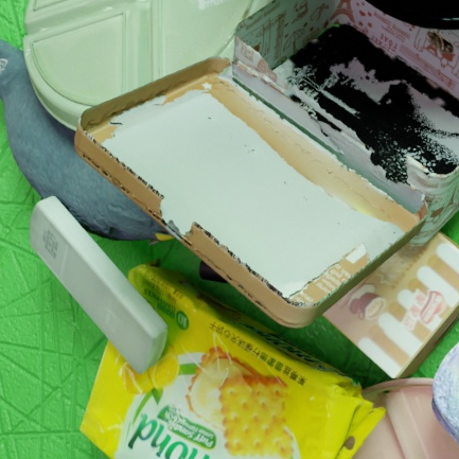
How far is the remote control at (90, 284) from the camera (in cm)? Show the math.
Edges: (33, 210), (159, 358)
Actual span across the line of sight ≈ 14.8 cm
Span in the image = √((159 - 33)² + (358 - 210)²) = 194 px
Focal length ≈ 970 px
Distance from the camera = focal length × actual span / span in the image = 970 × 14.8 / 194 = 74.0 cm
